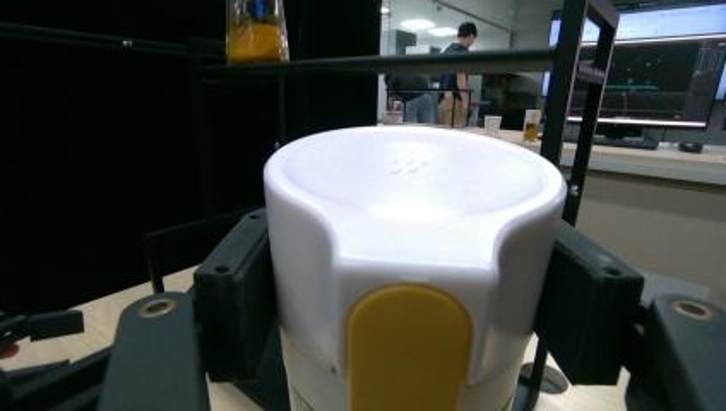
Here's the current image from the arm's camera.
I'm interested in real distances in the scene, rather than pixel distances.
Input: Report the point-to-point distance between the spot at pixel (641, 261) and the spot at pixel (565, 343).
Output: 1.43 meters.
Input: Can you see whether the spot at pixel (401, 29) or the spot at pixel (658, 228) is farther from the camera?
Output: The spot at pixel (401, 29).
Input: How much distance separates the camera from the spot at pixel (565, 343)?
Output: 0.08 meters.
Input: Does the spot at pixel (641, 261) lie beyond 0.7 meters of the camera?
Output: Yes.
Input: How far from the camera would you say the spot at pixel (528, 141) is?
Output: 1.43 meters.
Input: Find the distance between the spot at pixel (595, 288) and the camera.
Output: 0.07 meters.
Input: is the spot at pixel (651, 146) closer than 1 meter to the camera
Output: No.
Input: Find the distance between the spot at pixel (651, 146) and the spot at pixel (528, 141).
Output: 0.53 meters.
